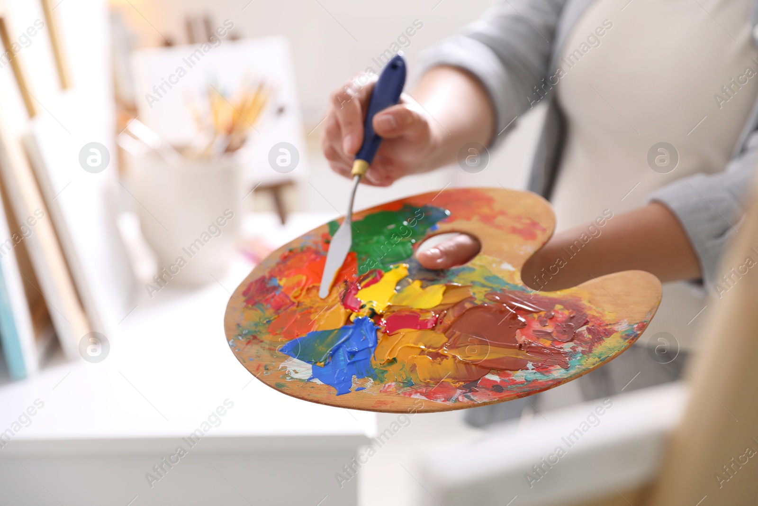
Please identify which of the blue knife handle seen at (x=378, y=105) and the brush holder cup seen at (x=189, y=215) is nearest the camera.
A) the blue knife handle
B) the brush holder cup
A
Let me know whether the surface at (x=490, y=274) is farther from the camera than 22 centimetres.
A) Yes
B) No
A
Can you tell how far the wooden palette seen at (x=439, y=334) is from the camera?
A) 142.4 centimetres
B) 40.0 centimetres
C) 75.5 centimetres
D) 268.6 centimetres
B
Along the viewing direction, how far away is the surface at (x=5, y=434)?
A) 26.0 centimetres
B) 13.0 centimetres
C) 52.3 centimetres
C
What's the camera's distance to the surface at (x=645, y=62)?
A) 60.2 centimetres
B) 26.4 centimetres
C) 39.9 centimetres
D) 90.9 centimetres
A
